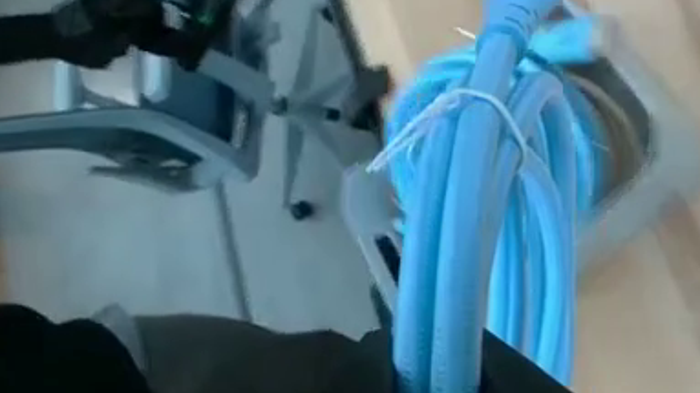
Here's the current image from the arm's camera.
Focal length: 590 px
- When you look at this picture and think about how far things are from the camera, which would you say is nearer, the grey tray at <647, 136> or the point at <335, 251>?
- the grey tray at <647, 136>
- Check: the point at <516, 117> nearer than 4.6 centimetres to camera? (yes/no)
- no
- Please tell me the depth of the point at <669, 176> as seen from the camera.
- about 32.8 centimetres
- Distance of the grey tray at <647, 136> relative to the point at <335, 251>?
- about 162.7 centimetres
- Is the point at <256, 240> out past 100 centimetres from the camera? (yes/no)
- yes
- Quick one: the point at <435, 320> nearer the lens than the point at <141, 147>? (yes/no)
- yes
